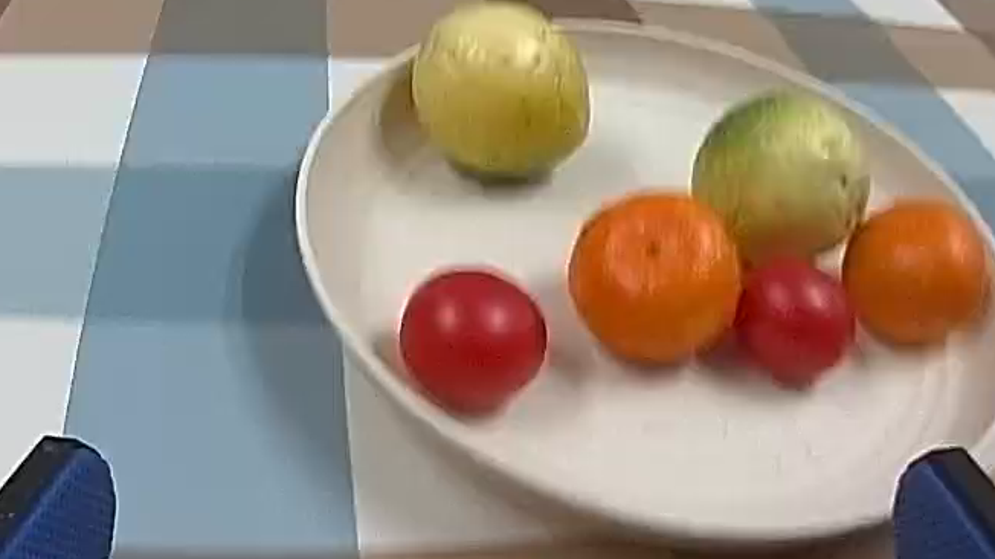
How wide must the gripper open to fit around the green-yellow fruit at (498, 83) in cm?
About 5.0 centimeters.

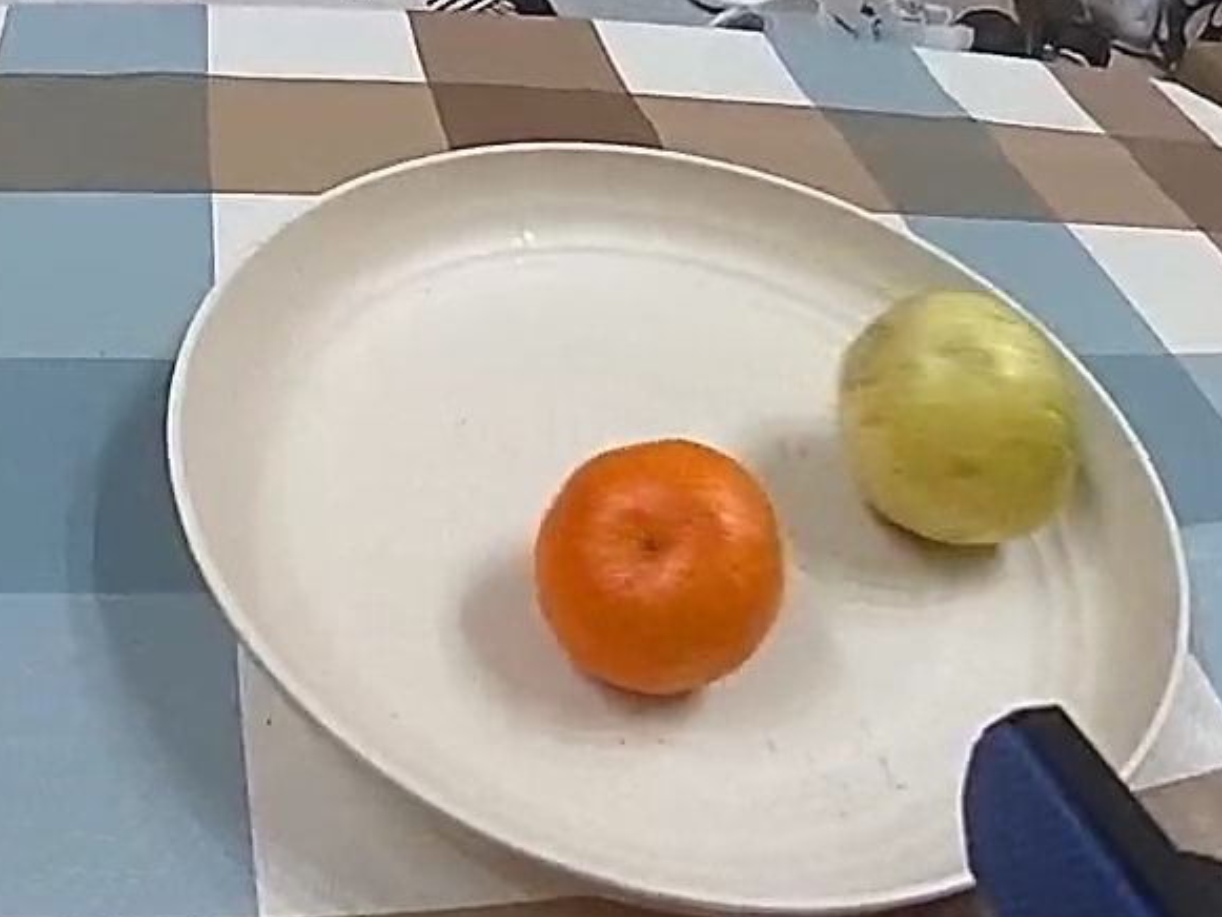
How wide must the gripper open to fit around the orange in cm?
About 4.1 centimeters.

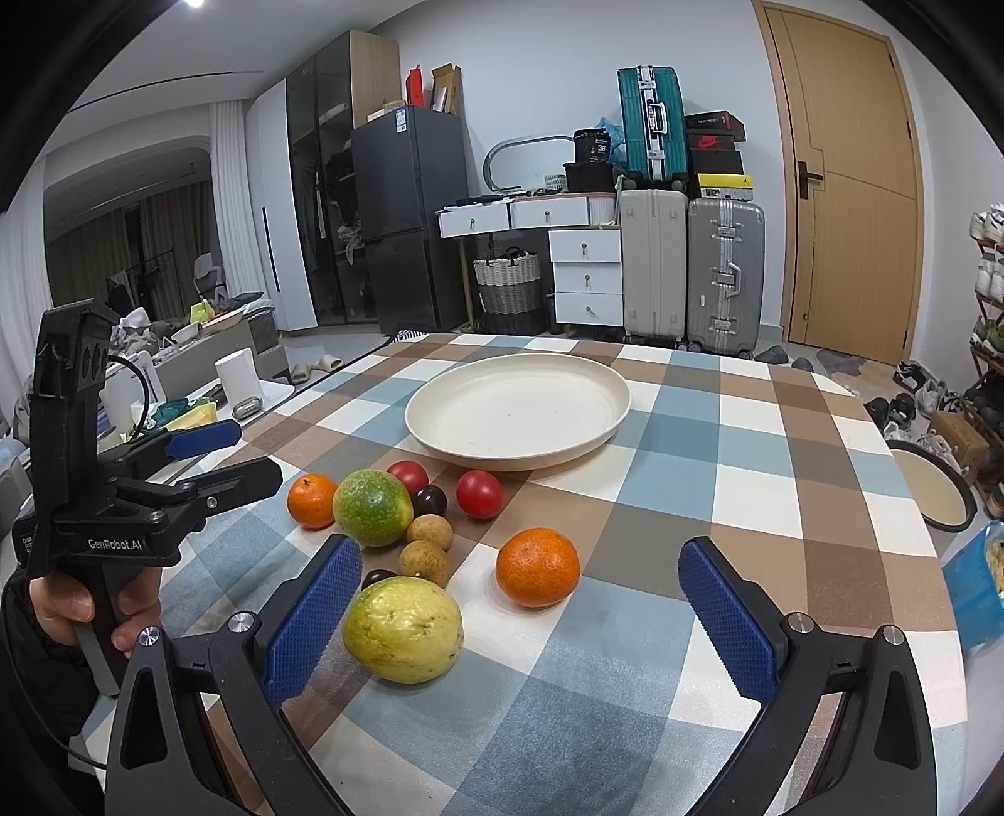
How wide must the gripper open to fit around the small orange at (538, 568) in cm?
About 3.9 centimeters.

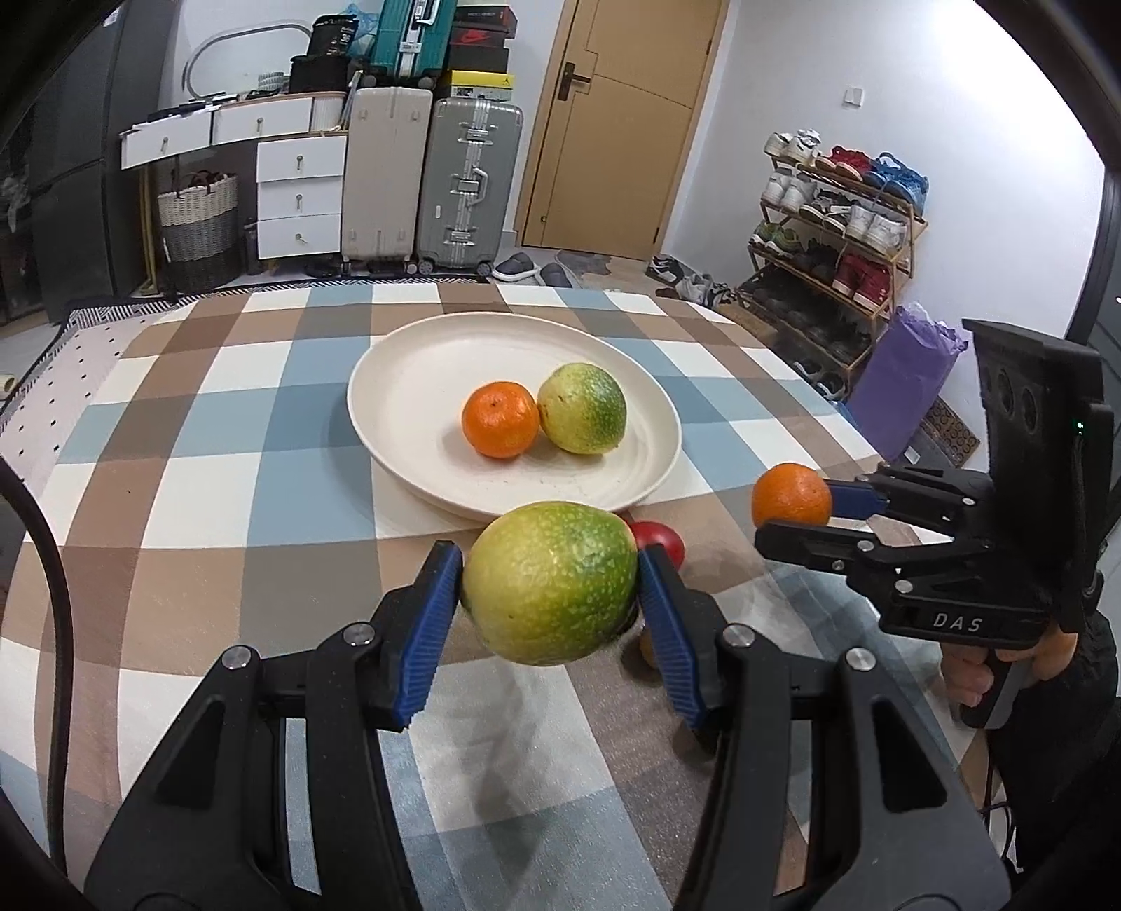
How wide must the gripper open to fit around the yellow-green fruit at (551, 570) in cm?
About 4.6 centimeters.

